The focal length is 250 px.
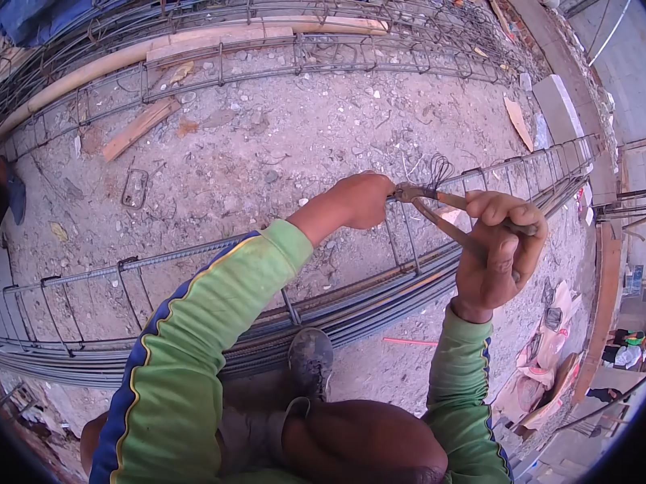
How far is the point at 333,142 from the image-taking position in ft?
1.999

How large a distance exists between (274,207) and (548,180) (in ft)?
4.245

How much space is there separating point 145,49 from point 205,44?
0.602ft

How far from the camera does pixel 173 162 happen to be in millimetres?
506

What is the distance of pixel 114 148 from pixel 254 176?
15.82 inches

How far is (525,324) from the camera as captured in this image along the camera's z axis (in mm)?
778

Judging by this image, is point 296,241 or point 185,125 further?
point 185,125

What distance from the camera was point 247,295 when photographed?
0.741 feet

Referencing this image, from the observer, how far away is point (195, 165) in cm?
52.2

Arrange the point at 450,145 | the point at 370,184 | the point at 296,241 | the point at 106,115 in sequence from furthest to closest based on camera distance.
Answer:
the point at 450,145
the point at 106,115
the point at 370,184
the point at 296,241

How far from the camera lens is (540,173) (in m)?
0.839

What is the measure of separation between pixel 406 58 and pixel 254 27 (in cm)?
52.0

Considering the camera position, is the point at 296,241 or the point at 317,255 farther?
the point at 317,255

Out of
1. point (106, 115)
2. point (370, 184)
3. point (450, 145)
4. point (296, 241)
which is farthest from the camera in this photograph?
point (450, 145)

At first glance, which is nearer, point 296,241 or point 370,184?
point 296,241

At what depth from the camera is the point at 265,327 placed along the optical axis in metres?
0.467

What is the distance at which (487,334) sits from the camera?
24.5 centimetres

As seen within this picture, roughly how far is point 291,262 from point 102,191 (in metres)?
0.588

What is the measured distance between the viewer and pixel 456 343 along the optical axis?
269mm

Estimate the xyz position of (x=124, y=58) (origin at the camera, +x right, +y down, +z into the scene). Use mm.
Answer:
(-569, -487, 376)

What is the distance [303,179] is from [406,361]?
581 mm

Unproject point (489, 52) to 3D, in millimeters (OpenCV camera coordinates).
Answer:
(856, -889, 737)

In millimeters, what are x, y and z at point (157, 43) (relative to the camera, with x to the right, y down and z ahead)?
(-451, -510, 386)
